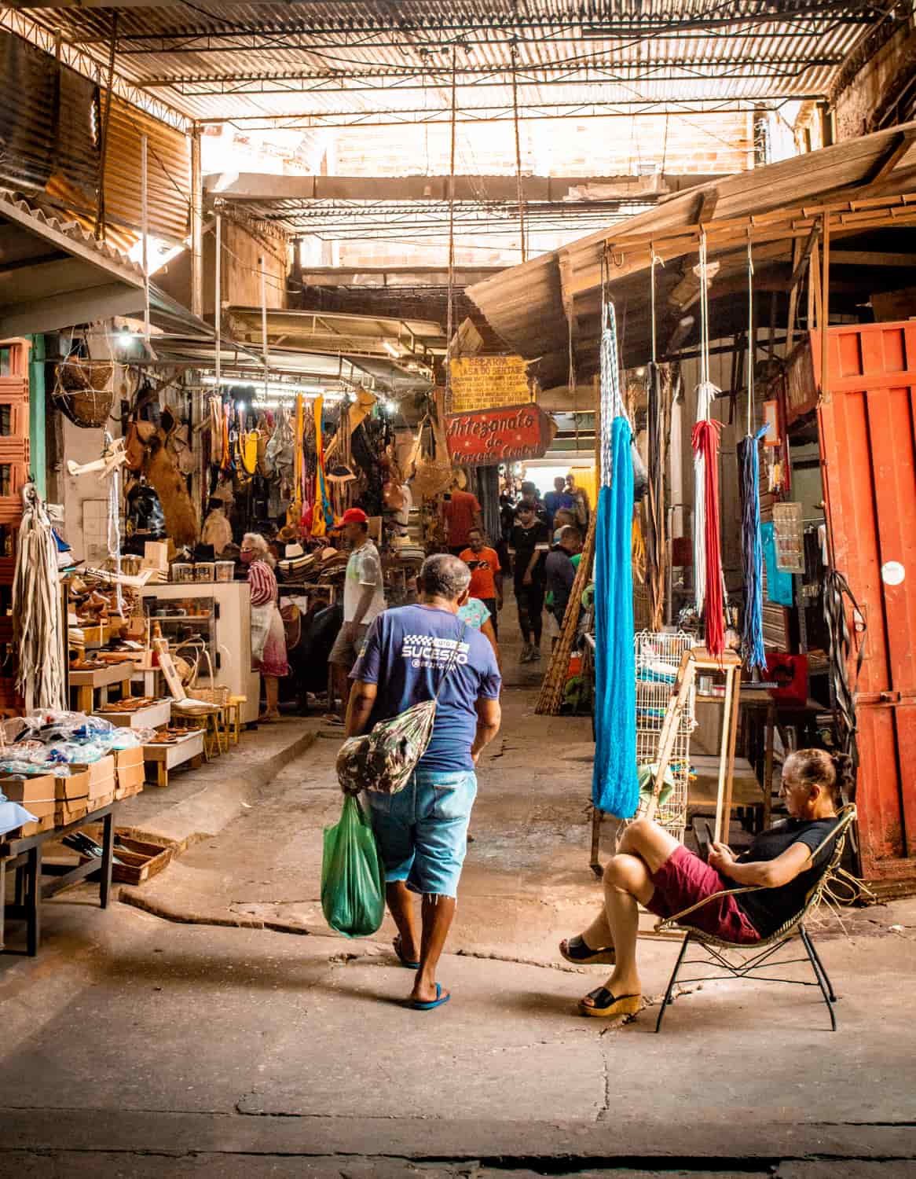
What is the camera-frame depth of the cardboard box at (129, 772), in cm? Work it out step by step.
Opposite edges: (128, 747), (130, 797)
Physical size across the view ~ 28.3 cm
Size in pixels = sqrt((130 - 128)**2 + (797 - 747)**2) = 50 px
Focal length ~ 1100 px
Depth = focal length * physical size / size in pixels = 1100 * 28.3 / 50 = 622.6 cm
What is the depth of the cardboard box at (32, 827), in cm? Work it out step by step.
Opposite edges: (14, 835), (54, 822)
Physical size across the view ~ 20.8 cm
Size in pixels = sqrt((54 - 14)**2 + (835 - 822)**2) = 42 px
Depth = focal length * physical size / size in pixels = 1100 * 20.8 / 42 = 544.8 cm
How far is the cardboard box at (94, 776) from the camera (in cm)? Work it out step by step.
Opposite edges: (102, 757), (102, 805)
Physical size across the view ~ 26.0 cm
Size in pixels = 805 - 757 = 48 px
Depth = focal length * physical size / size in pixels = 1100 * 26.0 / 48 = 595.8 cm
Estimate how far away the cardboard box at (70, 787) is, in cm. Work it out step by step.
Opposite edges: (55, 784), (88, 784)
Physical size across the view ~ 17.0 cm
Size in pixels = 88 - 55 = 33 px
Depth = focal length * physical size / size in pixels = 1100 * 17.0 / 33 = 566.7 cm
